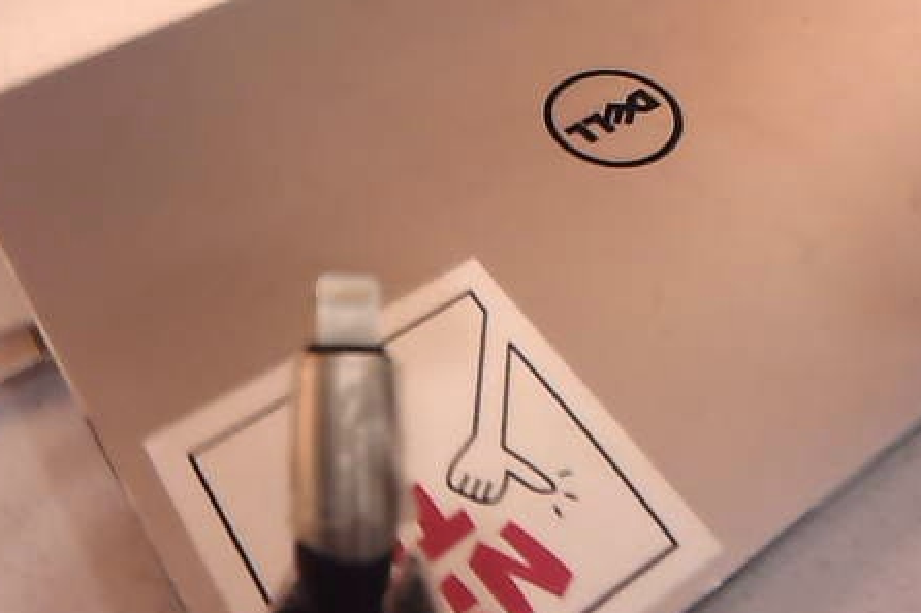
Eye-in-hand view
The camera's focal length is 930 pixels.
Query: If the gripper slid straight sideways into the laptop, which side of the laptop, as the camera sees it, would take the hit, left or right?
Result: left
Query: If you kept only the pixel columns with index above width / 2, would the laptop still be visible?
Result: yes
